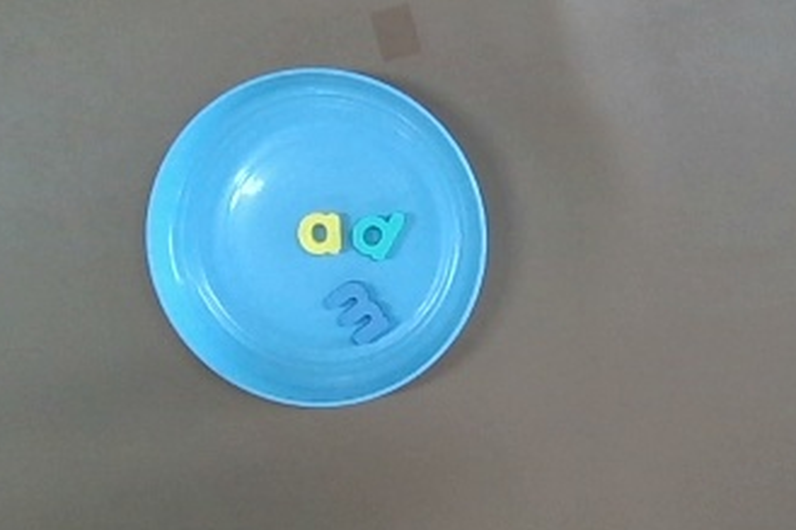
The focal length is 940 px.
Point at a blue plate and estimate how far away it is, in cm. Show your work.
Position in the image: (221, 303)
Edges: (146, 238), (487, 238)
Size in the image = 487 − 146 = 341 px
Real size ≈ 19.8 cm
Distance from the camera = focal length × real size ÷ size in the image = 940 × 19.8 ÷ 341 = 54.6 cm
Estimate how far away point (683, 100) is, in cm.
56.3
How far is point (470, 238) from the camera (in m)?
0.55
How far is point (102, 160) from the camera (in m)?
0.56
